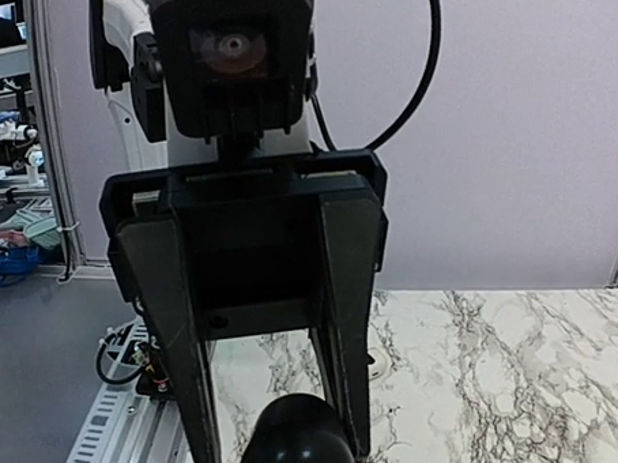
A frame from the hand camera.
The camera depth at the surface at 611,151 is 684 millimetres.
Between the surface at 467,396 and the surface at 324,241, the more distant from the lens is the surface at 467,396.
Looking through the camera, the surface at 470,267 is about 777 millimetres away.
In this image, the depth of the surface at 33,64 is roughly 614 millimetres.
Straight-line distance, the surface at 324,241 to the surface at 33,64: 696 millimetres.
